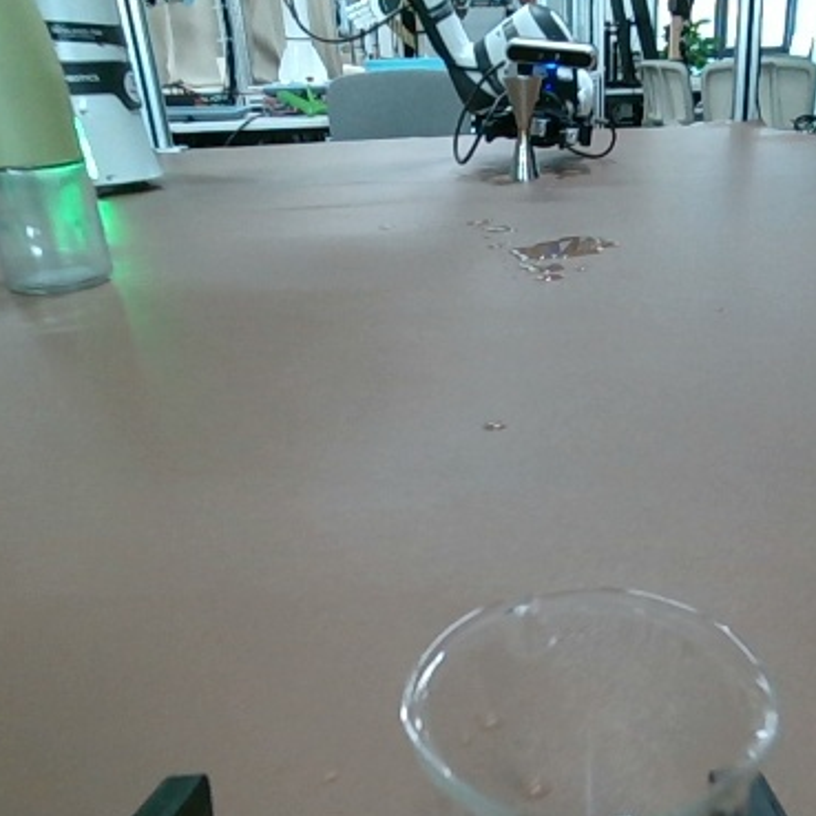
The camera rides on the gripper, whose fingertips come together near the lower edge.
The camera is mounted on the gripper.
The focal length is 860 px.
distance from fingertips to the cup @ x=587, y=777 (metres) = 0.030
